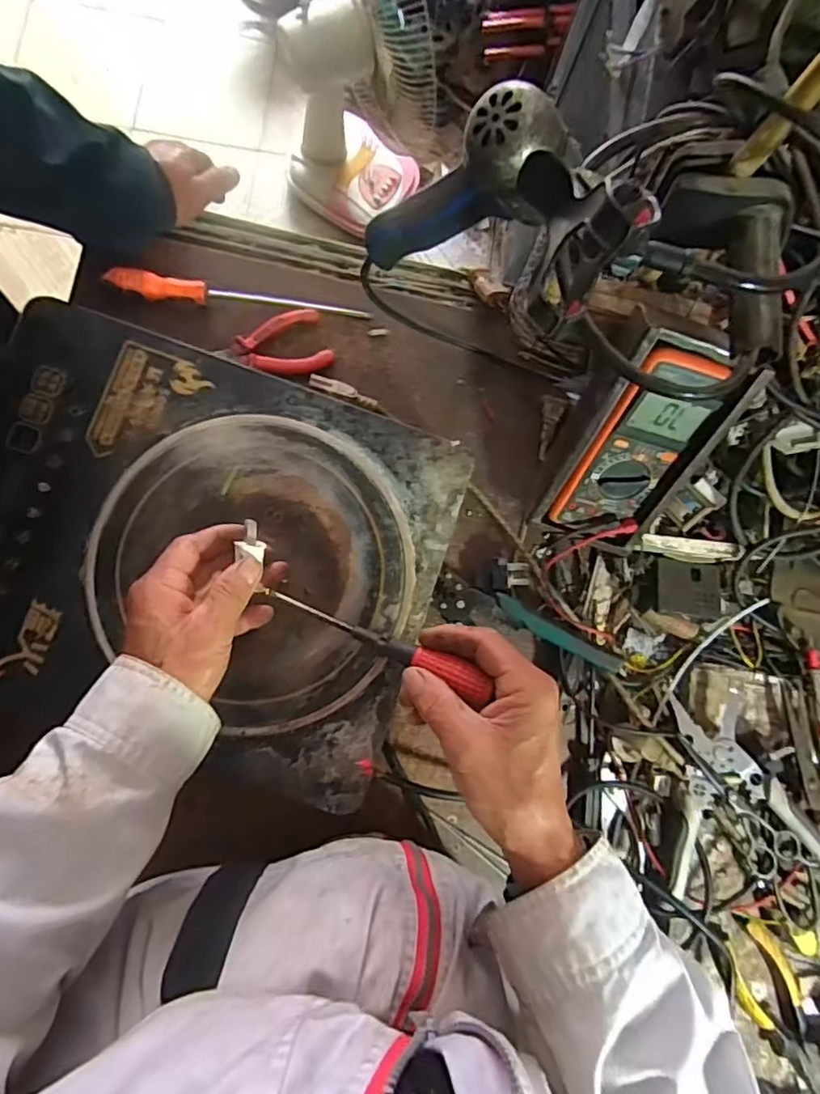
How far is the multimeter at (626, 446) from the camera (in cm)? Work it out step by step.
Opposite edges: (686, 350), (568, 524)
True span across the view ≈ 17.4 cm
Span in pixels = √((686 - 568)² + (524 - 350)²) = 210 px
Focal length ≈ 600 px
Depth = focal length × true span / span in pixels = 600 × 17.4 / 210 = 49.7 cm
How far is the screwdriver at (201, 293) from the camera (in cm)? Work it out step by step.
Opposite edges: (105, 272), (365, 320)
True span across the view ≈ 24.8 cm
Span in pixels = √((365 - 105)² + (320 - 272)²) = 264 px
Depth = focal length × true span / span in pixels = 600 × 24.8 / 264 = 56.4 cm
